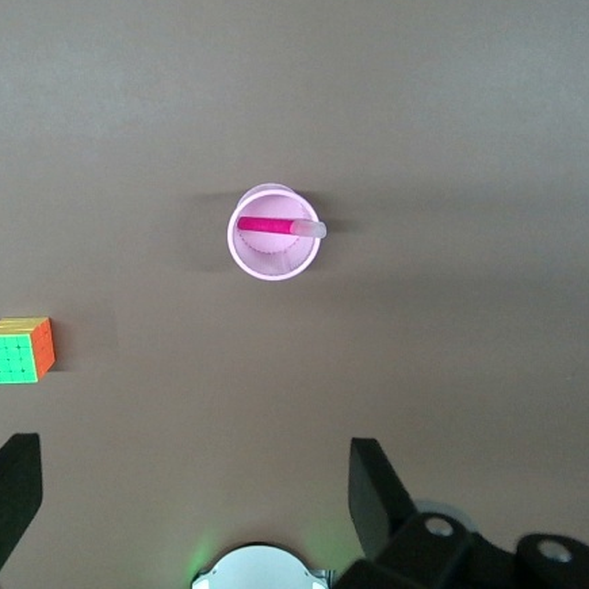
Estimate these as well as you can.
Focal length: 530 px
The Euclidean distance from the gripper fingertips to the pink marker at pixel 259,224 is 0.408 metres.
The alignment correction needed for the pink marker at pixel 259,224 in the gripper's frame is 0.042 metres to the right and 0.076 metres up.
